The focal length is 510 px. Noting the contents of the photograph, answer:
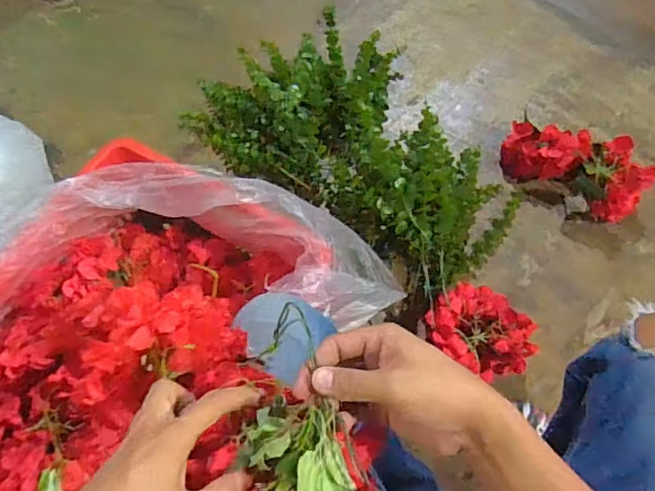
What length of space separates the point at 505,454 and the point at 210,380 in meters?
0.253

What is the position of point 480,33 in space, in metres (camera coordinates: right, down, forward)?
(0.399, -0.550, 1.310)

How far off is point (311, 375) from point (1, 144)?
0.739 m

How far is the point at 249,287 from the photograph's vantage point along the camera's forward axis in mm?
824

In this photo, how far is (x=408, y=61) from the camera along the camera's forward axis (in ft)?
4.113

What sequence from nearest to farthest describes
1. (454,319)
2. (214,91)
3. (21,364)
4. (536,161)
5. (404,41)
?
(21,364), (454,319), (536,161), (214,91), (404,41)

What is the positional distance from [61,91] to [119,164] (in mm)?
668

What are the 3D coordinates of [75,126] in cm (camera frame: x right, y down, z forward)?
(-62.4, -29.8, 128.4)

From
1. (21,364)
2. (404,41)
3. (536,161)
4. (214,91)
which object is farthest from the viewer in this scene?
(404,41)

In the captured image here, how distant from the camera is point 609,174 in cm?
101.9

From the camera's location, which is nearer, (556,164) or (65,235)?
(65,235)

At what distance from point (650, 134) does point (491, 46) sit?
16.90 inches

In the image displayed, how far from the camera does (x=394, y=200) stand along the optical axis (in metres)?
0.939

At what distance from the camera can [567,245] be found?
1.027m

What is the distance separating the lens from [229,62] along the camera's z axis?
1.331m

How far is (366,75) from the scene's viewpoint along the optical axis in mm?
1207

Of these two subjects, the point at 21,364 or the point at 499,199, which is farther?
the point at 499,199

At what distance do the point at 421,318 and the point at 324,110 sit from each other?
492mm

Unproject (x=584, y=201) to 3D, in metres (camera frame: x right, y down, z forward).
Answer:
(0.531, -0.091, 1.048)

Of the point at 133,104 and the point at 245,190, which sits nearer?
the point at 245,190

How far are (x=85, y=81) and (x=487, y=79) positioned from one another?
1.010 m

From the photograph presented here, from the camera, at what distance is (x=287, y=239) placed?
0.730 metres

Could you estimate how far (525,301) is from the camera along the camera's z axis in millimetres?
999
